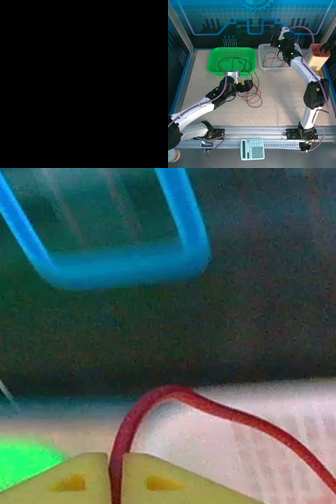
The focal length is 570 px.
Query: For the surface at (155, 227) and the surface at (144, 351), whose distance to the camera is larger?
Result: The surface at (144, 351).
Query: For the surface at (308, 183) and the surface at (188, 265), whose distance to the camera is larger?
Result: The surface at (188, 265).
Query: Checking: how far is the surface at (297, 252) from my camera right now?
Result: Approx. 35.1cm.
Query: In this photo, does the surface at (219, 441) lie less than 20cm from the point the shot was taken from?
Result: No.
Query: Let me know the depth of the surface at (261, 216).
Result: Approx. 33.5cm.
